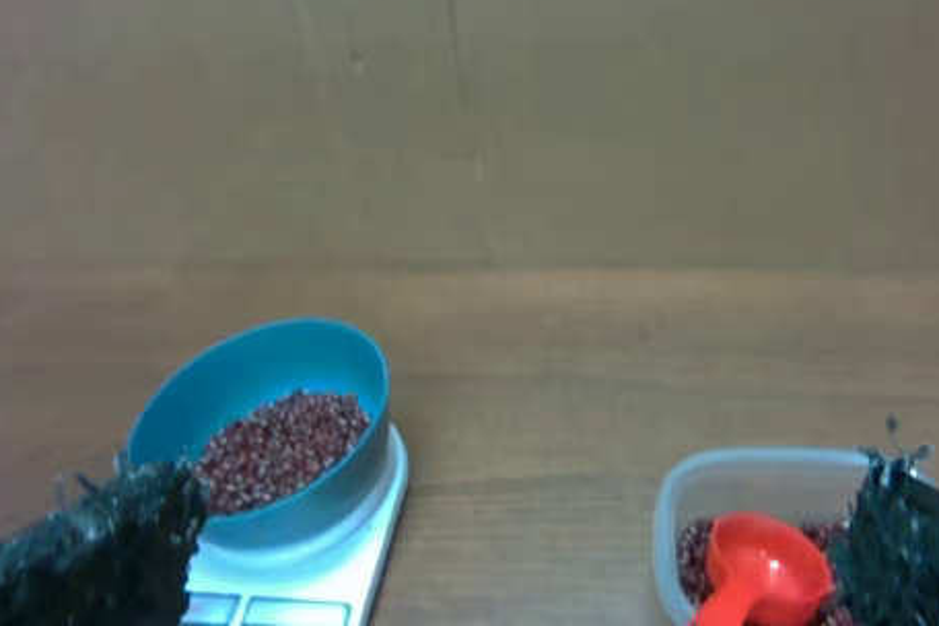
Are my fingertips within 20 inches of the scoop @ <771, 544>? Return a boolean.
true
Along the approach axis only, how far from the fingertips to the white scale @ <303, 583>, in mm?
217 millimeters more.
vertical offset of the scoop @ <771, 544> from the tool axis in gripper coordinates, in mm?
The gripper's vertical error to the scoop @ <771, 544>, expressed in its own frame, is 244 millimeters down.
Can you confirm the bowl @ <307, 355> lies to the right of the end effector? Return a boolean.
false
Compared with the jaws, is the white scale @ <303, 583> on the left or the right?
Left, no doubt.
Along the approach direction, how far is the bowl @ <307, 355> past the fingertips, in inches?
Roughly 14.0 inches ahead of the tips.
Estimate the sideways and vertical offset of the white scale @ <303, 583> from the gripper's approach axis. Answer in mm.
Move 144 millimeters to the left and 287 millimeters down.
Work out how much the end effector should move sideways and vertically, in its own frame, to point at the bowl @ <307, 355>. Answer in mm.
To line the gripper up with the bowl @ <307, 355> in its own frame, it should move 174 millimeters to the left and 210 millimeters down.
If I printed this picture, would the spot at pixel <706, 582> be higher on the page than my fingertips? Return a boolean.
False.
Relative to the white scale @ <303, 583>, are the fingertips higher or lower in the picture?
The fingertips are higher in the picture.
